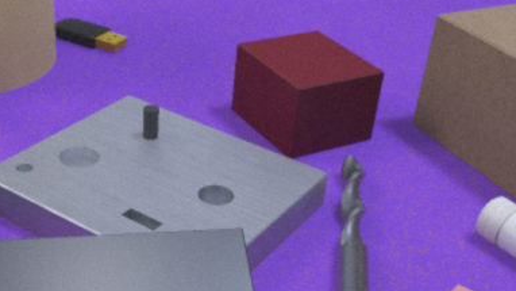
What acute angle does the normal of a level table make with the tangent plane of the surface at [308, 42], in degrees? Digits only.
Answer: 90
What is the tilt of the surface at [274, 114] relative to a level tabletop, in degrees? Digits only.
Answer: 90
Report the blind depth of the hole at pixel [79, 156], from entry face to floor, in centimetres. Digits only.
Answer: 0.4
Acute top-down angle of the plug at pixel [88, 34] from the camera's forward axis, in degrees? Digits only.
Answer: 67
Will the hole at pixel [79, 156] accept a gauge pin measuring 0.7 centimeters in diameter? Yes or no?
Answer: Yes.
